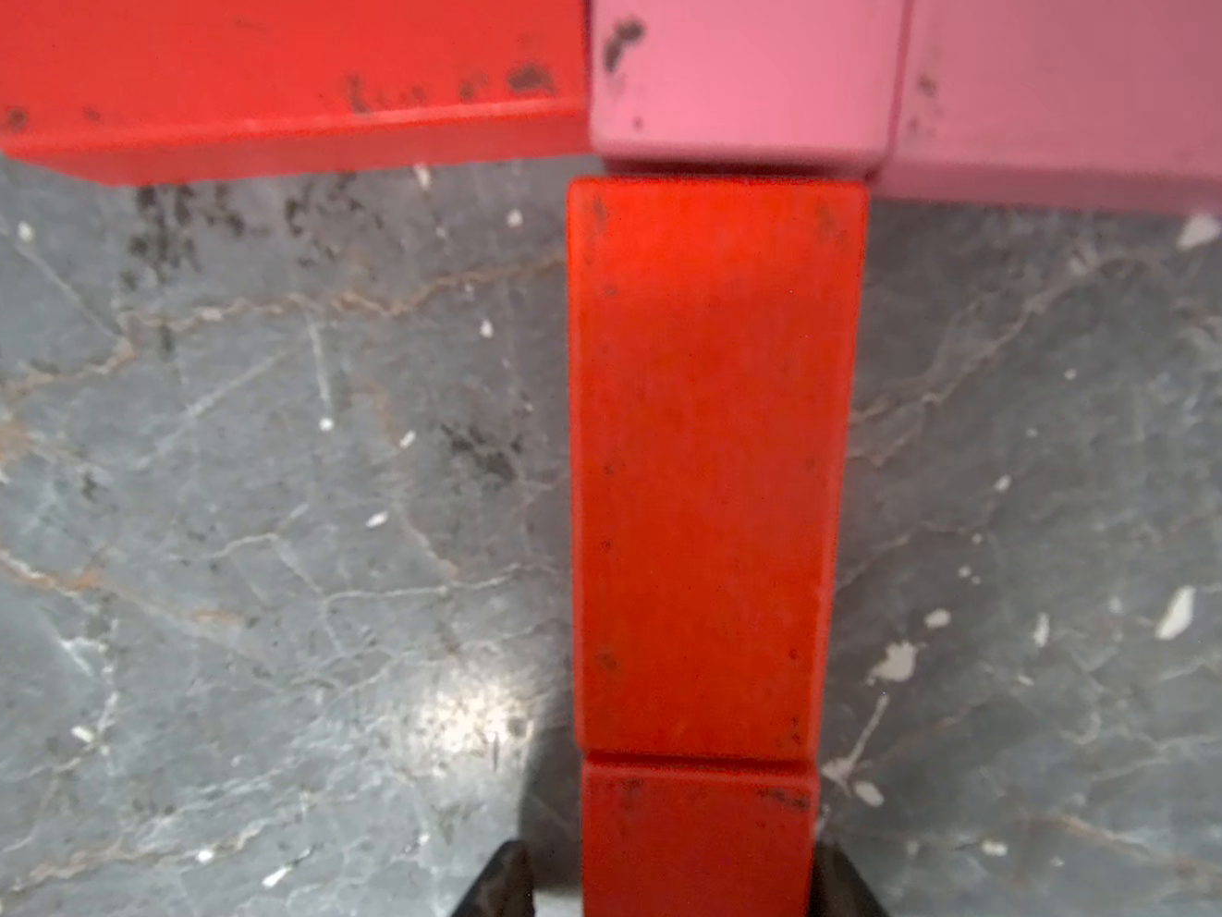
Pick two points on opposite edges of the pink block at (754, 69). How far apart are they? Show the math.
Actual size ≈ 2.8 cm
Opposite edges: (592, 69), (898, 69)
Apparent size = 898 - 592 = 306 px
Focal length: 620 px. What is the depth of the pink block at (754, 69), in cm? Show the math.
Distance from the camera = focal length · actual size / apparent size = 620 · 2.8 / 306 = 5.7 cm
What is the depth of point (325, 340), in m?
0.079
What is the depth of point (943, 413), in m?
0.079
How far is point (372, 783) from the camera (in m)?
0.096
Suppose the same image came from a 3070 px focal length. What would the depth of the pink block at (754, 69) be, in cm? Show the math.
Distance from the camera = focal length · actual size / apparent size = 3070 · 2.8 / 306 = 28.1 cm
